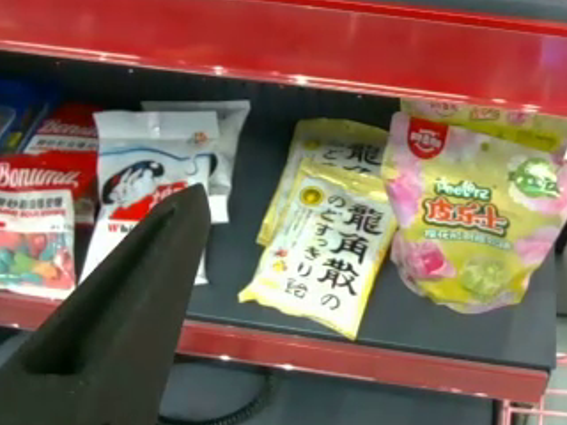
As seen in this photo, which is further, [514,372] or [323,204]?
[323,204]

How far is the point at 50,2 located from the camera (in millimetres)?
277

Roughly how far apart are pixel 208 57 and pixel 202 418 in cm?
84.4

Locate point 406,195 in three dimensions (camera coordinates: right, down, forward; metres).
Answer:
(0.117, -0.016, 0.536)

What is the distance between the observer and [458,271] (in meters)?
0.56

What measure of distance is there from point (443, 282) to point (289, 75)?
0.38 m

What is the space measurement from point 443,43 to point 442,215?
0.31m

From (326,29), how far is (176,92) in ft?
1.90

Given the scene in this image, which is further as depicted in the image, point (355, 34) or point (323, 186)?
point (323, 186)

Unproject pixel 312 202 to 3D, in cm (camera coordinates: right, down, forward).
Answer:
(3.6, -1.1, 67.1)

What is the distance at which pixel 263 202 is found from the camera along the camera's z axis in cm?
71.2

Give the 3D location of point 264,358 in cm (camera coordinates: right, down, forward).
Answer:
(-1.8, 16.0, 64.2)

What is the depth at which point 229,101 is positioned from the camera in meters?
0.78

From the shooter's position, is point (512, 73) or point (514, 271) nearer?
point (512, 73)

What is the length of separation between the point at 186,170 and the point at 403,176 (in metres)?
0.27

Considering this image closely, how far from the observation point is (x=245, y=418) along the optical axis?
982mm

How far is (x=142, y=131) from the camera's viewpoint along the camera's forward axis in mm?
724

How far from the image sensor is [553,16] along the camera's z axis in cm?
22.7

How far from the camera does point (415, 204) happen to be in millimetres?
535

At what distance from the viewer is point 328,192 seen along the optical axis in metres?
0.68

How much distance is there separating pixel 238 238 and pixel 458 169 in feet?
0.94

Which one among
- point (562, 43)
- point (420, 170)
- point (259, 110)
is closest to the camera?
point (562, 43)

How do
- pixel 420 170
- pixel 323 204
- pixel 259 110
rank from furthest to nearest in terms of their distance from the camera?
pixel 259 110
pixel 323 204
pixel 420 170
